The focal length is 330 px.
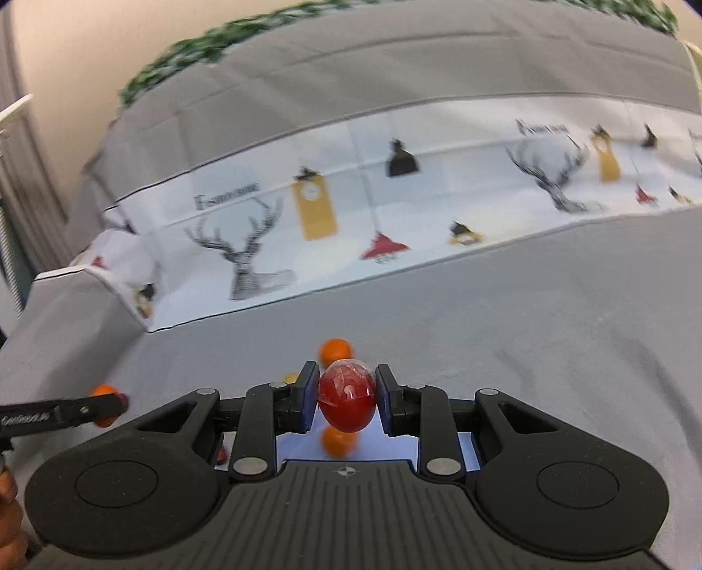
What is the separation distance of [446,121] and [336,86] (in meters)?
0.201

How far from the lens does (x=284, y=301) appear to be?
51.6 cm

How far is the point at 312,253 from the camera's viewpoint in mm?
579

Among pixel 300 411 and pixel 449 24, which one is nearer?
pixel 300 411

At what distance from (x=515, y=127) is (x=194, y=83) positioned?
0.615m

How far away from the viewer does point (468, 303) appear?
1.344 ft

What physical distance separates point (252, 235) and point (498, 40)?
1.992 ft

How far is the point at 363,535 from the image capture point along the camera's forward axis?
0.133ft

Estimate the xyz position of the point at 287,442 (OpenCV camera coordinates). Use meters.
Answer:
(-0.061, 0.148, 0.301)

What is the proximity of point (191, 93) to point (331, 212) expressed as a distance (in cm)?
37.4

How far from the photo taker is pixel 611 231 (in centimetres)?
43.2

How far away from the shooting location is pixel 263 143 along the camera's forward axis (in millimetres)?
535

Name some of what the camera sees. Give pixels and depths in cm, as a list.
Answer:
- small orange (338,441): 27.6 cm
- red wrapped fruit (347,401): 12.3 cm
- light blue plate (395,443): 28.5 cm

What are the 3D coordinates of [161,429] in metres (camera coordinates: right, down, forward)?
(-0.049, 0.036, 0.071)

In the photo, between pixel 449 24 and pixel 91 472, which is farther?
pixel 449 24

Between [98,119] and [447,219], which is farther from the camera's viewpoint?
[98,119]

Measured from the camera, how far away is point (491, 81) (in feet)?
1.515

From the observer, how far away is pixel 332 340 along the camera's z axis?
0.389 meters
